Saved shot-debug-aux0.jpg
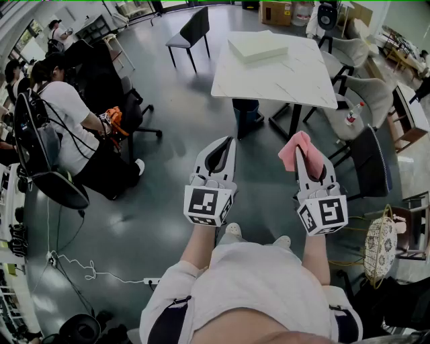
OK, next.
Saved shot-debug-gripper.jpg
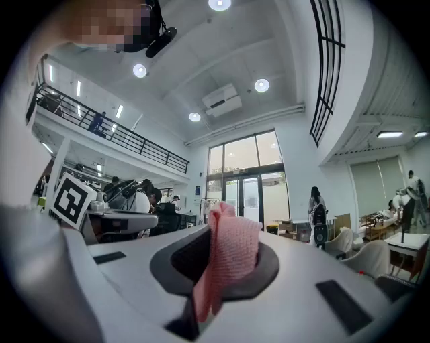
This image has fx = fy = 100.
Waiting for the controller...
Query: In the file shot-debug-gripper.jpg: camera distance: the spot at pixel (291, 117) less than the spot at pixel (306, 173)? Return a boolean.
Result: false
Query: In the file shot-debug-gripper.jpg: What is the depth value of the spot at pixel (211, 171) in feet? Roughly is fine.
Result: 17 feet
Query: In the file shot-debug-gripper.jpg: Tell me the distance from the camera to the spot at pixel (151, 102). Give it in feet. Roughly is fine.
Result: 13 feet
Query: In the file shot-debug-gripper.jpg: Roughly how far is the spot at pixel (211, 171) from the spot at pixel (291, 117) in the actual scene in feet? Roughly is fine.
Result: 15 feet
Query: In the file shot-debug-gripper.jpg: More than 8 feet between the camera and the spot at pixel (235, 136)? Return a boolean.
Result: true
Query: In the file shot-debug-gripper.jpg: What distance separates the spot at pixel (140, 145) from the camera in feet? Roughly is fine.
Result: 12 feet
